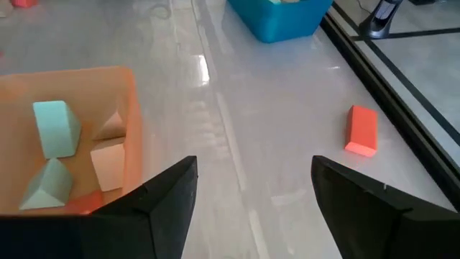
**Question:** Would the light-blue block located at (x=58, y=123) appear on the left or right if this photo were shown unmirrored?
**Answer:** Left

**Question:** Scanning the photo from its left edge to its right, does the centre come before or after the pale green block located at (x=50, y=184)?
**Answer:** After

**Question:** If you push the pale green block located at (x=50, y=184) sideways from its left side, as seen from the camera, does it move toward the gripper or away from the gripper?
**Answer:** Toward the gripper

